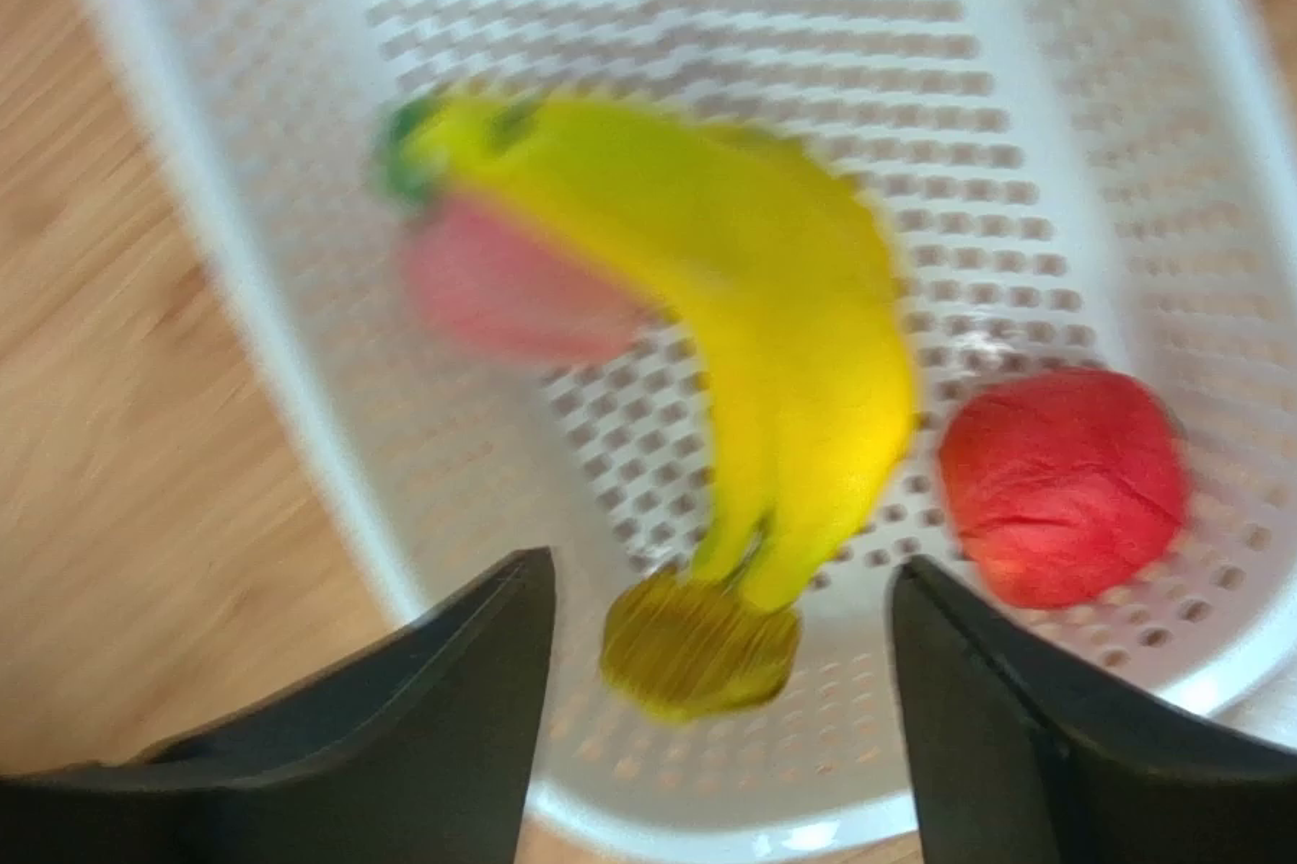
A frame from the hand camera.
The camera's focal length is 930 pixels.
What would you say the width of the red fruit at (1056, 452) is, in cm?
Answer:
approximately 5.9 cm
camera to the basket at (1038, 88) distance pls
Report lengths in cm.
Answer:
approximately 27.4 cm
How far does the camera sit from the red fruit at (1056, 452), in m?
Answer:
approximately 0.237 m
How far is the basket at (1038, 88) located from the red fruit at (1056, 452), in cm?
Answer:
approximately 11.5 cm
